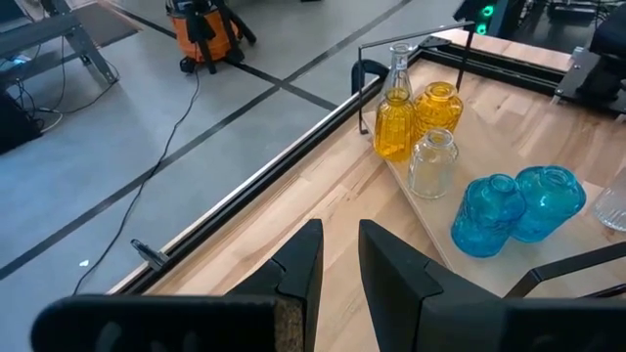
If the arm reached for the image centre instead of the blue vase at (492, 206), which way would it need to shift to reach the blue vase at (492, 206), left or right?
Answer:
Right
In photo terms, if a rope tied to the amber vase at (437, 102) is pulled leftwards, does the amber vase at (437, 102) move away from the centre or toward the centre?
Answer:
Toward the centre
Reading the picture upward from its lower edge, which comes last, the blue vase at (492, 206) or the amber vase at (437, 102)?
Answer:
The amber vase
